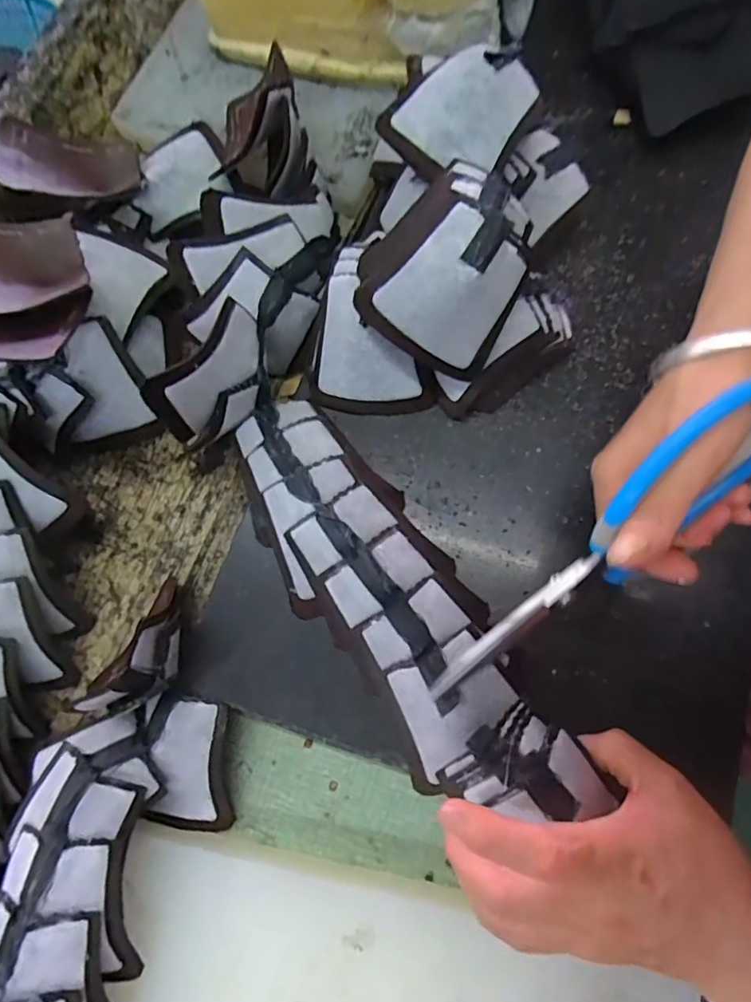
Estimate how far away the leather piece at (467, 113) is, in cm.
29.8
